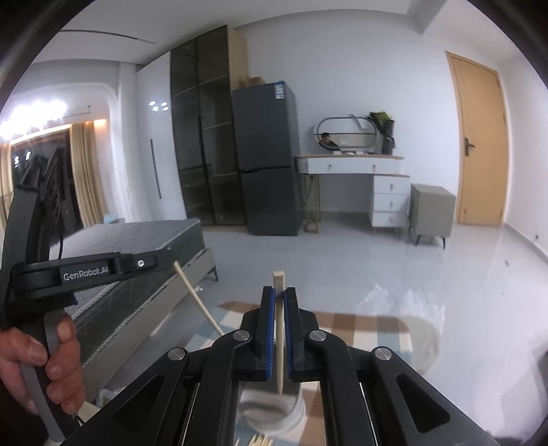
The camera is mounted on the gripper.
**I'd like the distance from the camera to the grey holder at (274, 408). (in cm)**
about 24.3 centimetres

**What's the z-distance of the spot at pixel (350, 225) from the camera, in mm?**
about 2119 millimetres

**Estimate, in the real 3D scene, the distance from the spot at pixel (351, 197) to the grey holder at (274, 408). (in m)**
about 2.263 metres

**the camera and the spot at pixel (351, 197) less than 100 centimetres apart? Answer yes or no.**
no

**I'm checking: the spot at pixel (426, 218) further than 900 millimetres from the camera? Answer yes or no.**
yes

